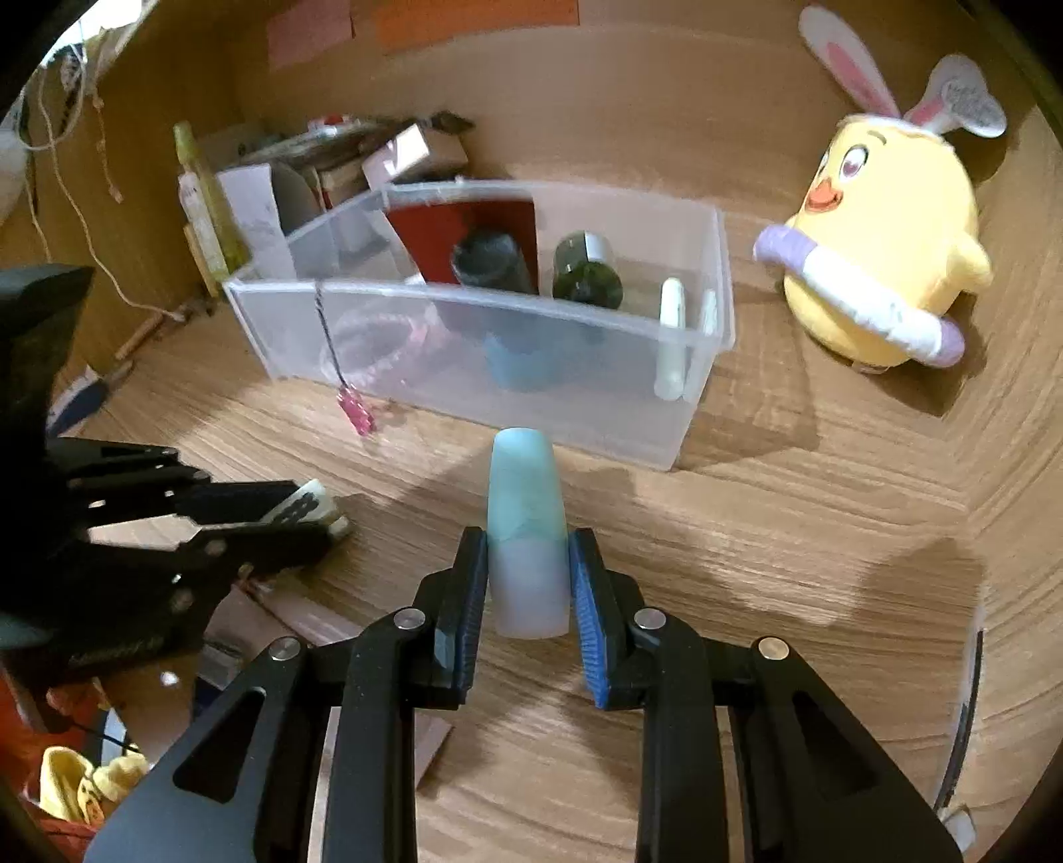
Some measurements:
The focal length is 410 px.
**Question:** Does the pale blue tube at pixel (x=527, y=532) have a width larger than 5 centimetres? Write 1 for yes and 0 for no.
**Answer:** 0

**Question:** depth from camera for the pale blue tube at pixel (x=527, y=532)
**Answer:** 11.5 centimetres

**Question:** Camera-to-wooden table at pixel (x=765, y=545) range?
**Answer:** 14.3 centimetres

